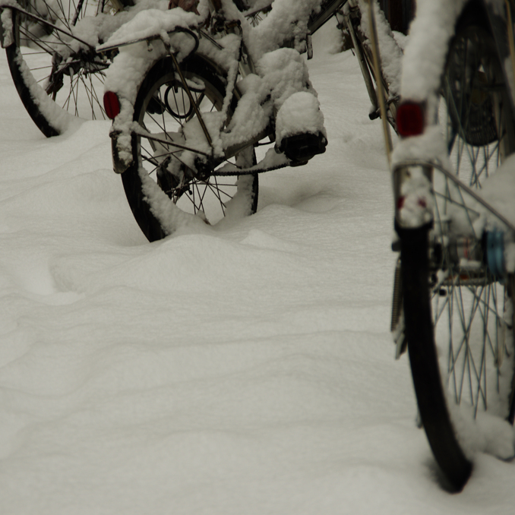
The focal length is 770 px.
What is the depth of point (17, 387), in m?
1.351
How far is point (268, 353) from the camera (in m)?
1.347
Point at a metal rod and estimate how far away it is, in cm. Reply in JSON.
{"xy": [466, 191], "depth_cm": 98.6}
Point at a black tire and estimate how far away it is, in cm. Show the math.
Pixel: (448, 285)
Edges: (452, 488), (475, 17)
Apparent span = sqrt((475 - 452)^2 + (488 - 17)^2) = 472 px
Real span ≈ 66.2 cm
Depth = focal length * real span / apparent span = 770 * 66.2 / 472 = 108.0 cm
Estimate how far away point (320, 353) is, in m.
1.317
